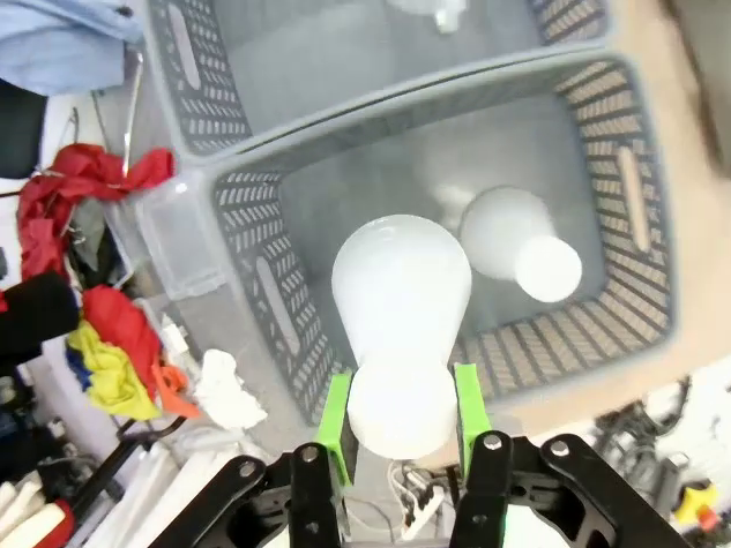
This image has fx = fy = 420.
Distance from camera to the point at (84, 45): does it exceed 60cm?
Yes.

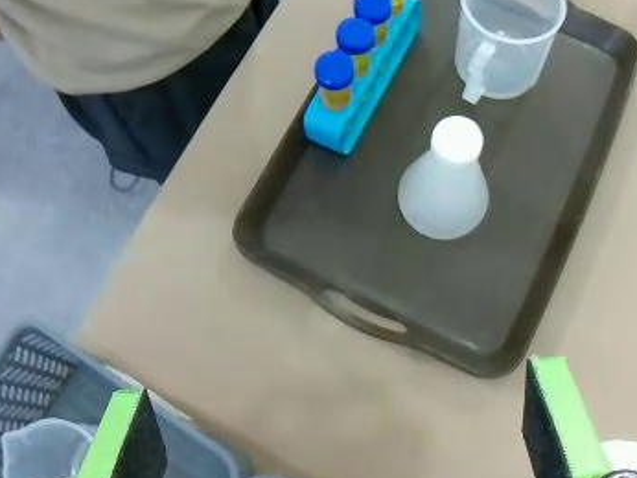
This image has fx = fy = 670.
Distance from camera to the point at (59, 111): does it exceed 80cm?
Yes.

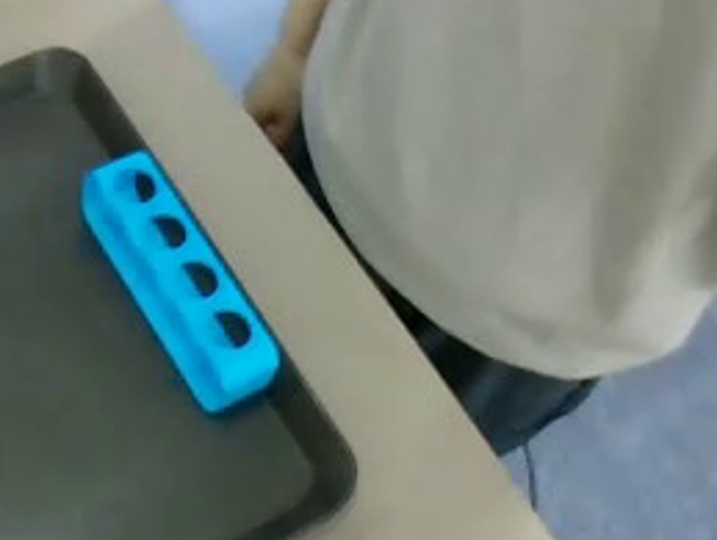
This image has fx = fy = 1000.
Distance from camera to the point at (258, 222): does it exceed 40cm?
Yes.

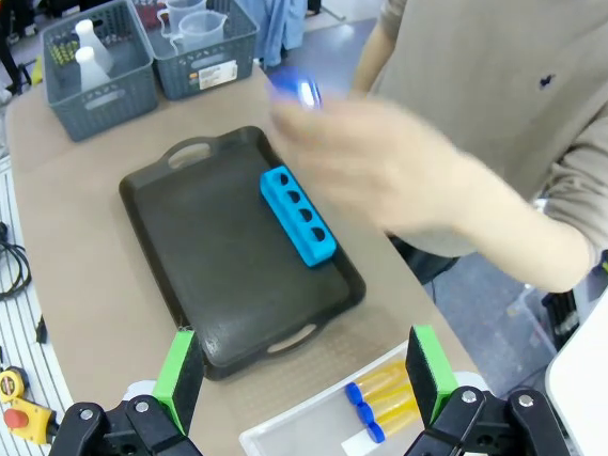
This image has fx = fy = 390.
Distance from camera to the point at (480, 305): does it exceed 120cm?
Yes.

